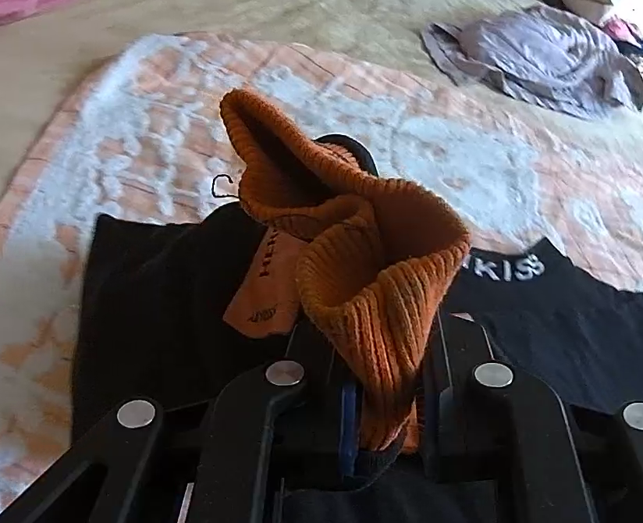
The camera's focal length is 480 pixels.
Measured from the camera, is the point at (300, 4) farther than the point at (424, 288)? Answer yes or no. yes
Is the point at (254, 51) or is the point at (233, 404) the farther one from the camera? the point at (254, 51)
Is the point at (46, 76) at less than 26 cm from the camera? Answer yes or no. no
Along the optical axis, what's the offset from the point at (195, 435) to the point at (601, 73)? approx. 71.7 cm
I want to know how far the point at (233, 404) is from the point at (195, 435). approx. 0.9 cm
how far between the point at (46, 76) and the point at (601, 73) approx. 95.5 cm
dist the point at (254, 51) to the point at (300, 4)? approx. 32.9 cm
